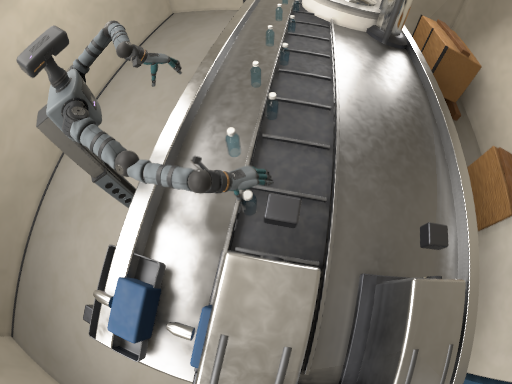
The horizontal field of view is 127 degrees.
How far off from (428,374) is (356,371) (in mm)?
299

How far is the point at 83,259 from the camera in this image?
1641 millimetres

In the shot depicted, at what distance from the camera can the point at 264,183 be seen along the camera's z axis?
2.268 ft

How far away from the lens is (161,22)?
3315mm

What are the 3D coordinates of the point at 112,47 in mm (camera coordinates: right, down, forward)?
(-2105, -2119, 2447)

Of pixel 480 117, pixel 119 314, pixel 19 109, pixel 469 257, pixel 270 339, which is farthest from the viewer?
pixel 480 117

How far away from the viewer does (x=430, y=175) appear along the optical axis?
979mm

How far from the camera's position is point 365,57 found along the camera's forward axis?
4.526 feet

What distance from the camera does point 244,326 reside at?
501 mm

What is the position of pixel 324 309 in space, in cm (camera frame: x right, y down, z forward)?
(25.8, 44.2, 76.3)

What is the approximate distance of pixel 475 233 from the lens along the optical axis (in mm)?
751

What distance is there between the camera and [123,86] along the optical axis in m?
2.539

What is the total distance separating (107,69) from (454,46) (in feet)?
15.067

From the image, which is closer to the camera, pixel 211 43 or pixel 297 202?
pixel 297 202

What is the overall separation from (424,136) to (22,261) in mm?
3879

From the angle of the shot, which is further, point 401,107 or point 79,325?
point 79,325

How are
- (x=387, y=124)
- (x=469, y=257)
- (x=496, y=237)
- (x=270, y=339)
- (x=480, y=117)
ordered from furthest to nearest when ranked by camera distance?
(x=480, y=117) → (x=496, y=237) → (x=387, y=124) → (x=469, y=257) → (x=270, y=339)

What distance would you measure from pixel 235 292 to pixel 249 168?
0.354m

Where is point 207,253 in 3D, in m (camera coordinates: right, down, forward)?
(-0.189, 0.239, 0.861)

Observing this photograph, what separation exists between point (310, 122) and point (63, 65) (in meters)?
2.886

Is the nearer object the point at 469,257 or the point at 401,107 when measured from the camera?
the point at 469,257

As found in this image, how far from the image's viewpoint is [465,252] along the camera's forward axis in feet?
2.451

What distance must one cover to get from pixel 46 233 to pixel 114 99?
6.067 feet
